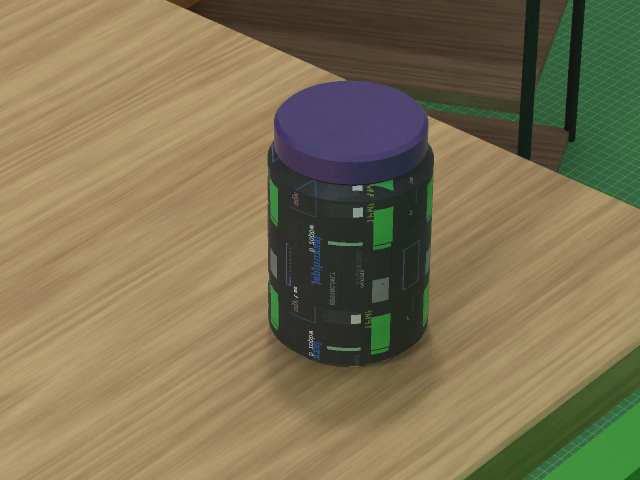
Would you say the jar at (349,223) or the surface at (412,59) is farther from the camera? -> The surface at (412,59), by depth.
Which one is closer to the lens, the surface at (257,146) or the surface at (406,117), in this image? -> It looks like the surface at (406,117) is nearer.
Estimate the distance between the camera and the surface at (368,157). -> 1054 millimeters from the camera.
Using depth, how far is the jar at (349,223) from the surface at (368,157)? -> About 31 millimeters, straight-line.
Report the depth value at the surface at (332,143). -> The surface at (332,143) sits about 1062 millimeters away.
